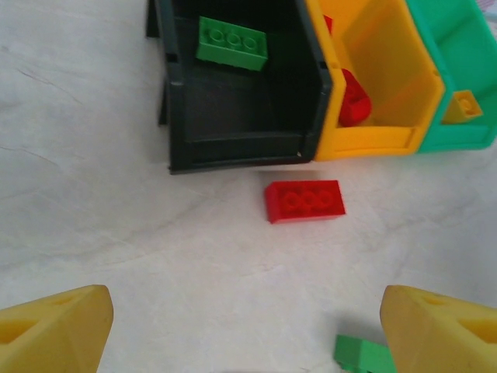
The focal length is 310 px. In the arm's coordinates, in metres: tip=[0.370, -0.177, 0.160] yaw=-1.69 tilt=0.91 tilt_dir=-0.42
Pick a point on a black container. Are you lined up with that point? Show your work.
Black container: pixel (233, 116)
Spot straight below the gripper: (175, 309)
Error right in the picture ~ 0.038 m
Error up in the picture ~ 0.165 m
Picture right, in the arm's axes = (cos(yaw), sin(yaw)) = (cos(-1.69), sin(-1.69)) = (-0.119, -0.993)
Picture up, in the arm's axes = (-sin(yaw), cos(yaw)) = (0.993, -0.119)
Move = error right * picture right + error up * picture up = 0.038 * (-0.119, -0.993) + 0.165 * (0.993, -0.119) = (0.159, -0.057) m
Goal = tip + move = (0.370, -0.177) + (0.159, -0.057) = (0.529, -0.234) m
Length of the move = sqrt(0.159**2 + (-0.057)**2) = 0.169 m
Lined up (within 0.02 m)? 0.169 >= 0.02, so no
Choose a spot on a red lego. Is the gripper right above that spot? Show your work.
Red lego: pixel (304, 200)
Spot straight below the gripper: (175, 309)
Error right in the picture ~ 0.096 m
Error up in the picture ~ 0.084 m
Picture right, in the arm's axes = (cos(yaw), sin(yaw)) = (cos(-1.69), sin(-1.69)) = (-0.119, -0.993)
Picture up, in the arm's axes = (-sin(yaw), cos(yaw)) = (0.993, -0.119)
Move = error right * picture right + error up * picture up = 0.096 * (-0.119, -0.993) + 0.084 * (0.993, -0.119) = (0.072, -0.105) m
Goal = tip + move = (0.370, -0.177) + (0.072, -0.105) = (0.442, -0.282) m
Length of the move = sqrt(0.072**2 + (-0.105)**2) = 0.127 m
Lined up (within 0.02 m)? 0.127 >= 0.02, so no
